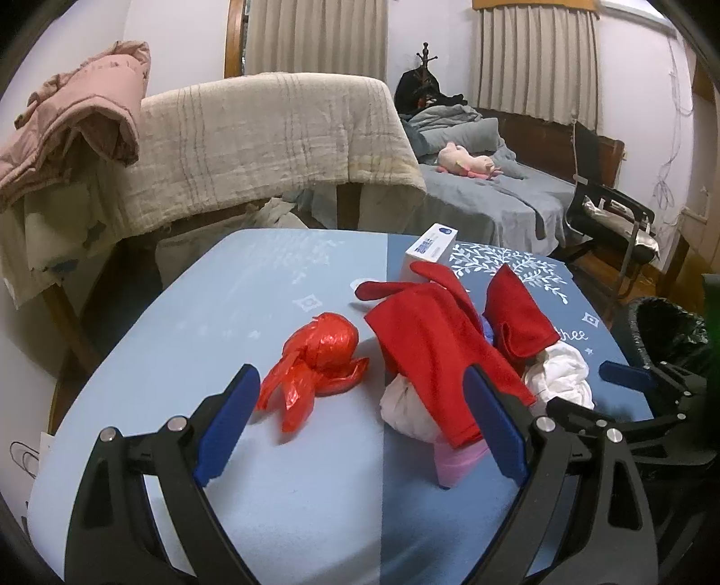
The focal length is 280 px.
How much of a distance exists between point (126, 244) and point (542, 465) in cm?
221.2

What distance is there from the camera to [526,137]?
6.896 feet

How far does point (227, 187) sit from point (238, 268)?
0.252m

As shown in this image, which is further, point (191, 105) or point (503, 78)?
point (503, 78)

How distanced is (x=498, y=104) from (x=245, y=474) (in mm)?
3375

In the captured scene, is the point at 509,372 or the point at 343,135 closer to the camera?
the point at 509,372

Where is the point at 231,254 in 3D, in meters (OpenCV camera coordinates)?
(-0.190, -0.059, 0.368)

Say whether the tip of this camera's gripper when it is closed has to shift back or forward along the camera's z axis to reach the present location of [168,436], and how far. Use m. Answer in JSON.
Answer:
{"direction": "back", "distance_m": 0.072}

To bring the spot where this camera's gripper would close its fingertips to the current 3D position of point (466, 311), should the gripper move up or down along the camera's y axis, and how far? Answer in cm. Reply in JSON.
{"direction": "up", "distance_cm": 2.3}

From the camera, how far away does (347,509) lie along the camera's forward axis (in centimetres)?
12.3

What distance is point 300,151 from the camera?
514 millimetres

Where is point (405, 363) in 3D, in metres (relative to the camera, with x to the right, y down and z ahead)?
(0.025, 0.040, 0.158)

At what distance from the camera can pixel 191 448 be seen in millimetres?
61

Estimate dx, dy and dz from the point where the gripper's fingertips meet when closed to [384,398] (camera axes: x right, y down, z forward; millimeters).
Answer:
(15, 32, 42)

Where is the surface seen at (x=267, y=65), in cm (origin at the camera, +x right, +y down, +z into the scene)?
(-82.0, -197.5, 166.0)

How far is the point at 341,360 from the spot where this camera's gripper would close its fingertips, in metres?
0.060

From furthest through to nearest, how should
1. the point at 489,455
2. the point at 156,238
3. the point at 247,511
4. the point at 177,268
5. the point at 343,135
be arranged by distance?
the point at 156,238 → the point at 177,268 → the point at 343,135 → the point at 489,455 → the point at 247,511

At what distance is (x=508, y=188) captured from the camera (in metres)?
1.028

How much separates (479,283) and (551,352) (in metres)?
0.161

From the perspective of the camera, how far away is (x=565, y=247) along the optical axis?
1232 millimetres

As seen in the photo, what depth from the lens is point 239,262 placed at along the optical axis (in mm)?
350

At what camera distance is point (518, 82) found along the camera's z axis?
1.854 metres

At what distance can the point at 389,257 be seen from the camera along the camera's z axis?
0.363 metres

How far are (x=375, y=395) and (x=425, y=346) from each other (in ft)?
0.186

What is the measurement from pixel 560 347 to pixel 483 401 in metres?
0.135

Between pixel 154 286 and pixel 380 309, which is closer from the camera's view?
pixel 380 309

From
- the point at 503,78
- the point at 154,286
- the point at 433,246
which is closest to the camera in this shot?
the point at 433,246
